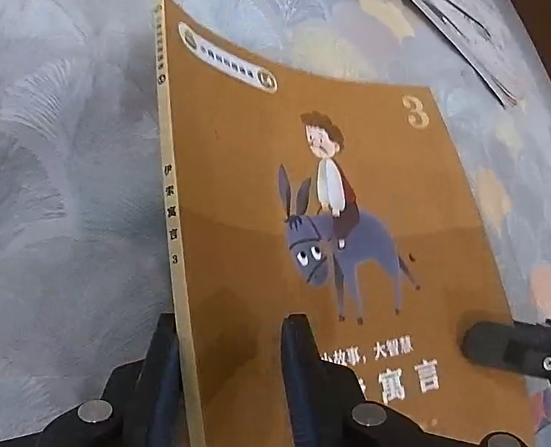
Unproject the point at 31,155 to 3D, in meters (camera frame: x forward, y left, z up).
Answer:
(0.122, 0.074, 0.021)

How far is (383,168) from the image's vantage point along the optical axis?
19.6 centimetres

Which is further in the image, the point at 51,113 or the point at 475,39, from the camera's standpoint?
the point at 475,39

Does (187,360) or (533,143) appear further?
(533,143)

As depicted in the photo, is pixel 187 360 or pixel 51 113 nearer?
pixel 187 360

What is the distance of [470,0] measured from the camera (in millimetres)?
397

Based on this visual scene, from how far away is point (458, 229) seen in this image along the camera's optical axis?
20.7 centimetres

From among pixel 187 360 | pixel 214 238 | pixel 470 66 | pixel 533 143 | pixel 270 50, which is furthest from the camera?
pixel 533 143

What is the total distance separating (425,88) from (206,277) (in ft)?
0.63

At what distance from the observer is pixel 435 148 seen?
8.76 inches

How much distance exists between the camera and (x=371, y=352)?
6.14 inches

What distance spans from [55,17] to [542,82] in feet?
1.98

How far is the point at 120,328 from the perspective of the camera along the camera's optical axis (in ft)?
0.40

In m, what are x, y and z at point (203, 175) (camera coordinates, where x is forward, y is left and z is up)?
(0.129, 0.021, 0.014)

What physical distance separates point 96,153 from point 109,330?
57mm

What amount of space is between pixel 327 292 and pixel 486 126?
23.7 centimetres

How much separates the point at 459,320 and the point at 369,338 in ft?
0.18

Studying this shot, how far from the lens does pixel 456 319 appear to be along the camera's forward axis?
18.5cm

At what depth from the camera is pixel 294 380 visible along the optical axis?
0.311ft

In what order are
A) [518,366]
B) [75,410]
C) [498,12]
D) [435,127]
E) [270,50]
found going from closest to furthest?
[75,410] → [518,366] → [270,50] → [435,127] → [498,12]

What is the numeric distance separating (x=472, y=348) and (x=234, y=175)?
12.4cm

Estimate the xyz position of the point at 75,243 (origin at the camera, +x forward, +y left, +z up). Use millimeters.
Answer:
(123, 58, -6)

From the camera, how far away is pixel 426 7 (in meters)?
0.31
